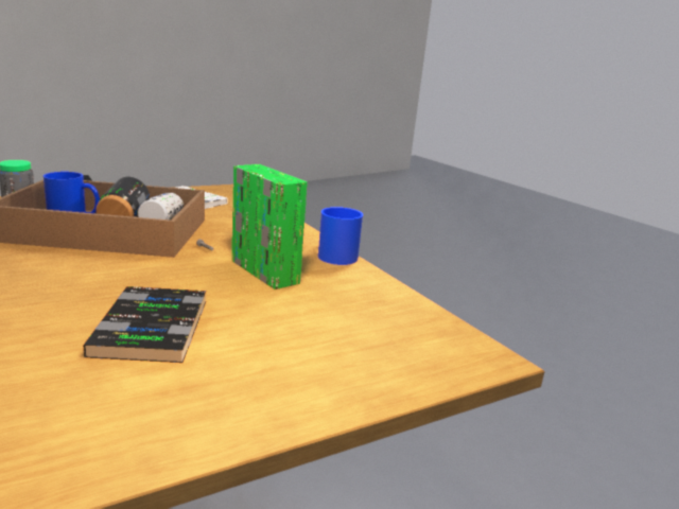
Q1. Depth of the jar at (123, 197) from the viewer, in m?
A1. ~1.129 meters

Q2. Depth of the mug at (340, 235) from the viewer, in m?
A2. ~1.096 meters

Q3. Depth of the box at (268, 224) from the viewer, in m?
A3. ~0.953 meters

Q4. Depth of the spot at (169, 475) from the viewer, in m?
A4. ~0.535 meters

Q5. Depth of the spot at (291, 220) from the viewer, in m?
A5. ~0.946 meters

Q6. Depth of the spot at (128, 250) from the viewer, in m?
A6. ~1.070 meters

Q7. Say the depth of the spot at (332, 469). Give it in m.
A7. ~1.677 meters

